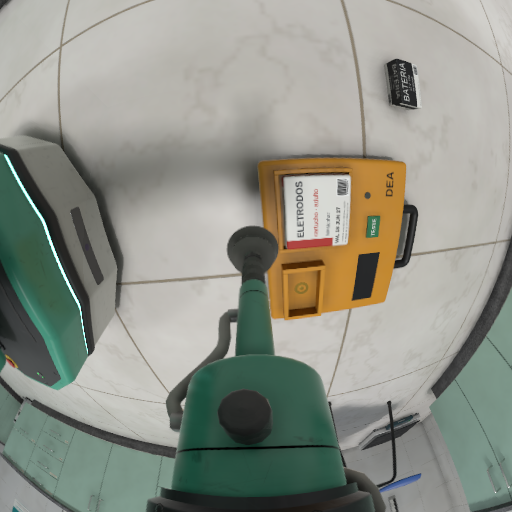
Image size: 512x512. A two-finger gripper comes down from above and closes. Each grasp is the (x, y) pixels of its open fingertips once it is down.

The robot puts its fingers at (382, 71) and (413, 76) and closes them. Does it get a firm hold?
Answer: Yes

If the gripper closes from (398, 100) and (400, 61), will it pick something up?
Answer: No

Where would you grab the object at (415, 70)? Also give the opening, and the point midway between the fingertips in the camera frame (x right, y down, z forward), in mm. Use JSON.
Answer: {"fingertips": [[384, 98], [417, 111]], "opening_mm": 82, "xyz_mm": [267, -275, 272]}

